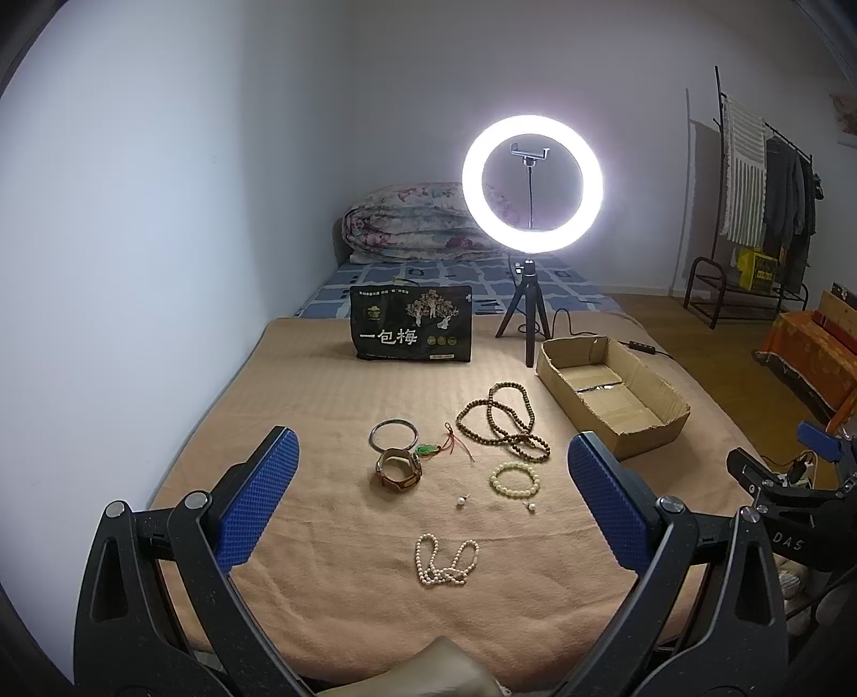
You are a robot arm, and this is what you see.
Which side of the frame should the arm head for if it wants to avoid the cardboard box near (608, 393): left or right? left
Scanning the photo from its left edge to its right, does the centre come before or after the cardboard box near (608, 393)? before
